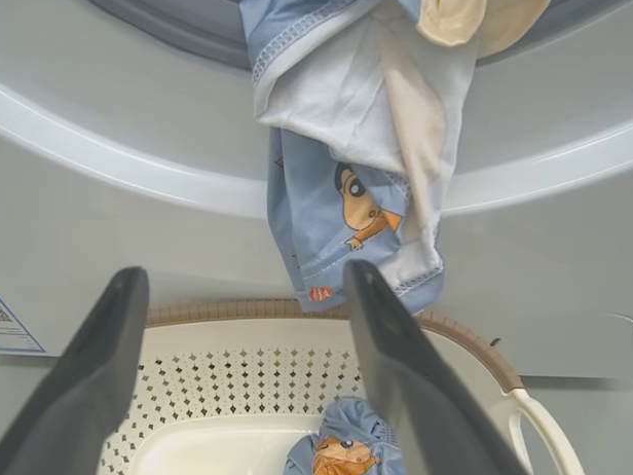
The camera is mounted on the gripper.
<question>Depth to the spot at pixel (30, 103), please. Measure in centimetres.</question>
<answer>I'd say 23.3 cm.</answer>
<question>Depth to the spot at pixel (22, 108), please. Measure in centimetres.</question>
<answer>I'd say 23.2 cm.</answer>
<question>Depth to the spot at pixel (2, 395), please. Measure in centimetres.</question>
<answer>I'd say 37.8 cm.</answer>
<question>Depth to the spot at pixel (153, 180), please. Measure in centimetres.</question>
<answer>I'd say 26.8 cm.</answer>
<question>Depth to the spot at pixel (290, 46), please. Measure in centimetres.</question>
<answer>I'd say 18.9 cm.</answer>
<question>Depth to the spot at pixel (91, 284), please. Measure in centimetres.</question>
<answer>I'd say 32.8 cm.</answer>
